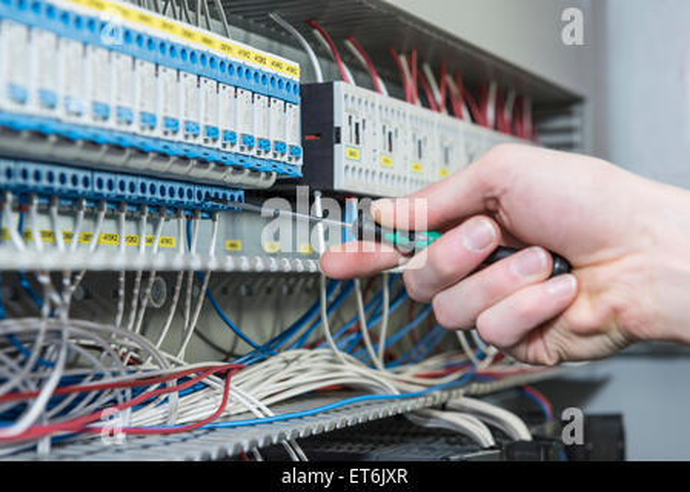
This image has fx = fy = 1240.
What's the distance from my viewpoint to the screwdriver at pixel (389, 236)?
Roughly 57 centimetres.
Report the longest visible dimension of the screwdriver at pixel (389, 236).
Approximately 17 centimetres.
